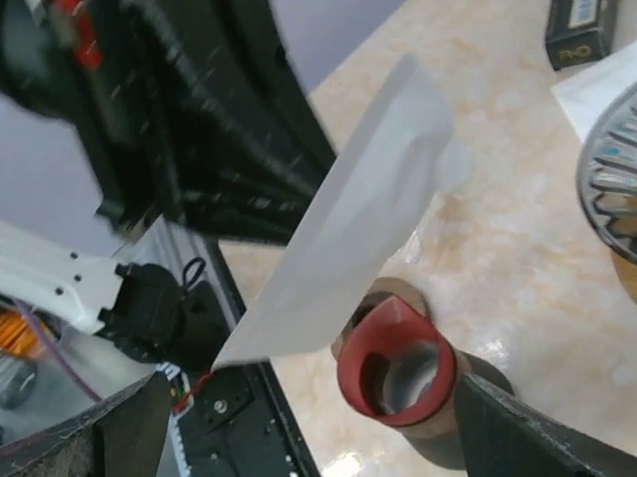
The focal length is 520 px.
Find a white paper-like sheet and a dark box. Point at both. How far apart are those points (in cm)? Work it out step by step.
White paper-like sheet: pixel (403, 156), depth: about 16.4 cm
Dark box: pixel (581, 23), depth: about 45.2 cm
Gap in the image plane: about 28.7 cm
Depth gap = 45.2 - 16.4 = 28.8 cm
Straight-line distance = sqrt(gap in the image plane^2 + depth gap^2) = sqrt(28.7^2 + 28.8^2) = 40.7 cm
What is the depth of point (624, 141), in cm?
22.5
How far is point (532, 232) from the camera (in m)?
0.445
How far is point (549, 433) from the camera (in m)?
0.099
